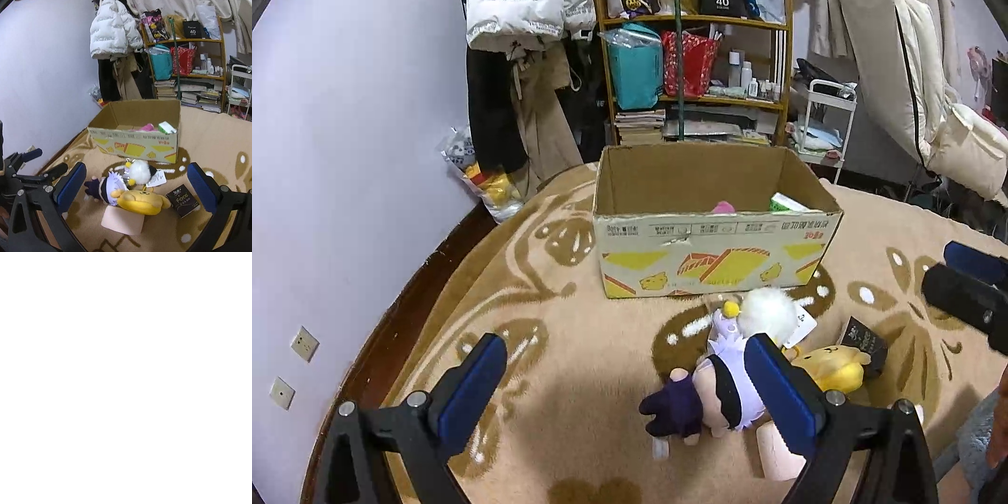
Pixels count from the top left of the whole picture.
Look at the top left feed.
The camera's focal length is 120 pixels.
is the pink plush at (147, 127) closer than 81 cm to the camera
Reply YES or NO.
YES.
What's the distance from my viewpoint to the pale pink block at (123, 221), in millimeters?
172 mm.
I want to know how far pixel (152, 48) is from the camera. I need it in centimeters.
87.3 cm.
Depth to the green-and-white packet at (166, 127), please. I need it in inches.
11.4 in.
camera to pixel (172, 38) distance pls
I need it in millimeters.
782 mm.
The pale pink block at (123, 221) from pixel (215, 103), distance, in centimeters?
115.9 cm.
